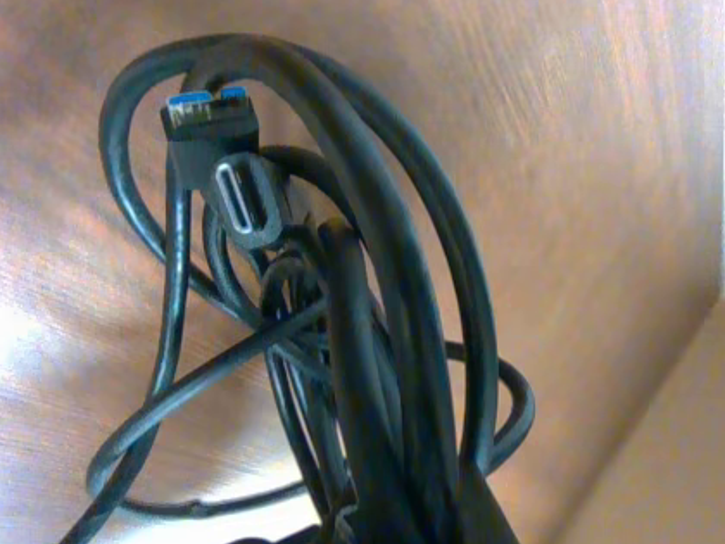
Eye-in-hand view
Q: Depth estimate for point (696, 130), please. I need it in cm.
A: 50.2 cm.
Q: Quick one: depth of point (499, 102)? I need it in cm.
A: 31.2 cm.
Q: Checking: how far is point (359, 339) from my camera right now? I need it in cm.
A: 8.1 cm.
